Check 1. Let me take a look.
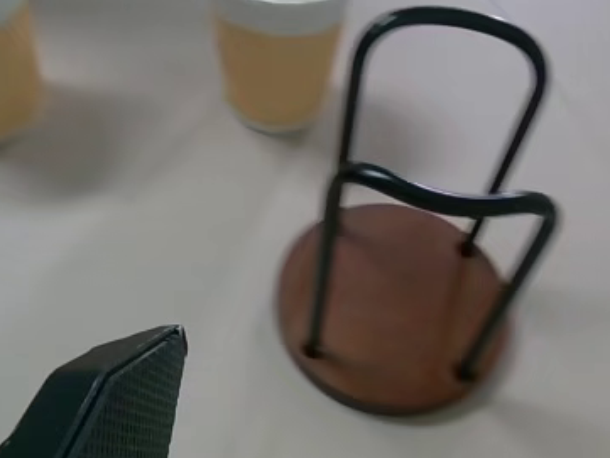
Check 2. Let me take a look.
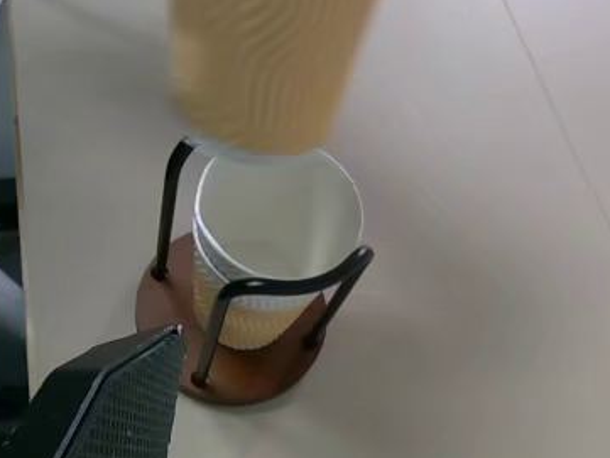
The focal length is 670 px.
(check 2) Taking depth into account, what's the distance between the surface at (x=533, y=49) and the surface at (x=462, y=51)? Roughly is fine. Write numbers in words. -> seventy-two millimetres
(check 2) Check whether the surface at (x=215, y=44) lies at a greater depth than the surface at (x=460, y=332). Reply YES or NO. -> NO
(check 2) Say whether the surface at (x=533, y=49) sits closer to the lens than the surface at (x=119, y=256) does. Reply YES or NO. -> NO
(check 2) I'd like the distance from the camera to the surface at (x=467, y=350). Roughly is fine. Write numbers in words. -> four hundred two millimetres
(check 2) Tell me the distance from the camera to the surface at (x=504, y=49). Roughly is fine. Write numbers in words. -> five hundred forty-seven millimetres
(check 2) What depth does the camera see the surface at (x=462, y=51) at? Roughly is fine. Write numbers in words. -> five hundred thirty-two millimetres
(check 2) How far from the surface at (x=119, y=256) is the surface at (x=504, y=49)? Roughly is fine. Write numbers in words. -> three hundred fifty-six millimetres
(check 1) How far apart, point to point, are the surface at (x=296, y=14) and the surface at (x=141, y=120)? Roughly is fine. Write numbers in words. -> one hundred four millimetres
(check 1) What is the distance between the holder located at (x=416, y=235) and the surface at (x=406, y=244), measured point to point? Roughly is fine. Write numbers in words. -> seven millimetres
